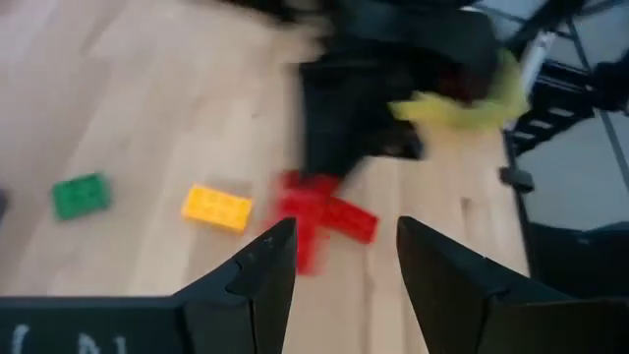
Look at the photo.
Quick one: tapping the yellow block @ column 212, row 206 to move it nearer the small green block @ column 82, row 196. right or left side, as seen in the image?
Right.
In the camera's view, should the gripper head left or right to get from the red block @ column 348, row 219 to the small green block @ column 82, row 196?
Left.
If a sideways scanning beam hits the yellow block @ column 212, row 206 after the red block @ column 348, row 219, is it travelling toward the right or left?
Left.
